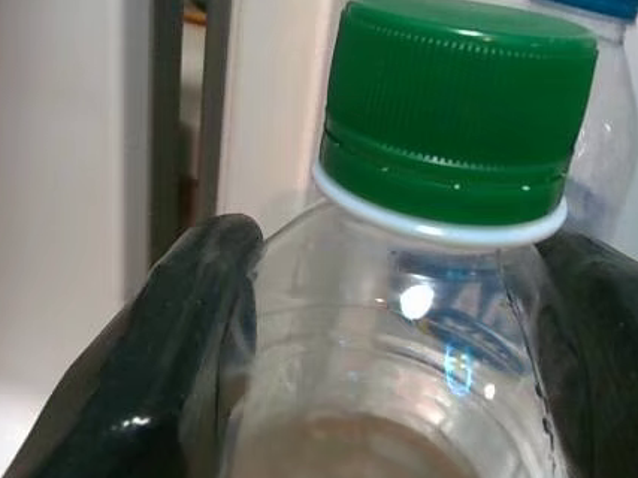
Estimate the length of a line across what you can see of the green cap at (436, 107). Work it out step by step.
Real size ≈ 3.0 cm
Endpoints: (327, 90), (577, 131)
Size in the image = √((577 - 327)² + (131 - 90)²) = 253 px
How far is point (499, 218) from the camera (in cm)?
7.3
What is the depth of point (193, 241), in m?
0.087
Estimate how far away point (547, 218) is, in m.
0.077
